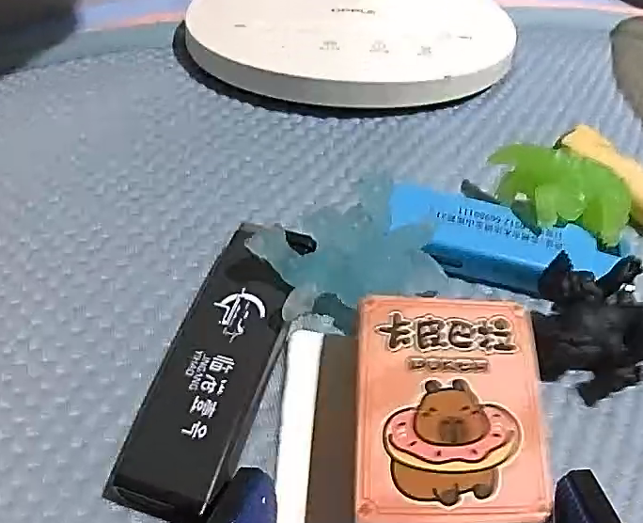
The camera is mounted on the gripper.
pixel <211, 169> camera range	193mm.
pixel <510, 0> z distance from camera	326mm.
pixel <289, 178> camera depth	191mm.
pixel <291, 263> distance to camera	142mm.
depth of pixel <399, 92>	212mm.
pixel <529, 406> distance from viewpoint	113mm.
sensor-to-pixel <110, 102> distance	220mm.
